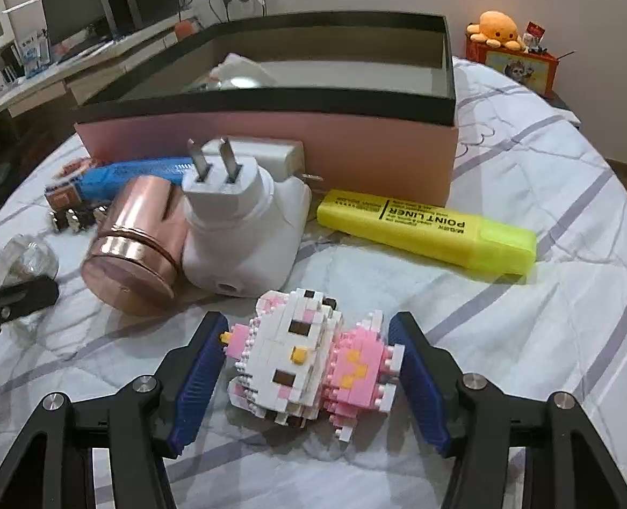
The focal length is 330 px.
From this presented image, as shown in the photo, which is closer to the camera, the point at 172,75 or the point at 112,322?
the point at 112,322

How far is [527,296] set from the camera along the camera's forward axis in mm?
117

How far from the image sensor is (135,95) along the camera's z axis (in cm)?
25.6

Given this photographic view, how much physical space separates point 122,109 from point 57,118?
234.9 centimetres

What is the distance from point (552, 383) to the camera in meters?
0.091

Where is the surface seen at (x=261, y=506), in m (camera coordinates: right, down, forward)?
(-0.016, 0.080, 0.081)

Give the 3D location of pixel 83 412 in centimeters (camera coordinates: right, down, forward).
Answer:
(-5.8, 4.2, 6.3)

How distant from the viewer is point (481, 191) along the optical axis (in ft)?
0.531

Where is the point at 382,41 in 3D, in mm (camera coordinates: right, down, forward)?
(74, -223, 290)

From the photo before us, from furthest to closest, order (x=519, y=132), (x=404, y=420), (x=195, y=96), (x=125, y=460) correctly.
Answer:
1. (x=519, y=132)
2. (x=195, y=96)
3. (x=404, y=420)
4. (x=125, y=460)

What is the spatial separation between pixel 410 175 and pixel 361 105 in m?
0.041

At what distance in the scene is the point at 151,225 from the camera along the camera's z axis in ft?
0.414

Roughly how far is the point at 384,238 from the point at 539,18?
1387 millimetres

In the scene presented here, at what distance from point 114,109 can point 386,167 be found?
18.6 cm

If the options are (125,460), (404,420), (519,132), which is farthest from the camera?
(519,132)

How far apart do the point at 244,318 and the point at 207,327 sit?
29 millimetres

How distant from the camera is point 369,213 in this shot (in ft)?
0.477

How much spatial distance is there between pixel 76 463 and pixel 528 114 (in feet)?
1.072

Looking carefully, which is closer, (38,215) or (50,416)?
(50,416)

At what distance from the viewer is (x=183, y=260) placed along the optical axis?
12.9cm

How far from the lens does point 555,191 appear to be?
155 millimetres

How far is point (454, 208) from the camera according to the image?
15.6cm

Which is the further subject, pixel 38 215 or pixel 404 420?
pixel 38 215
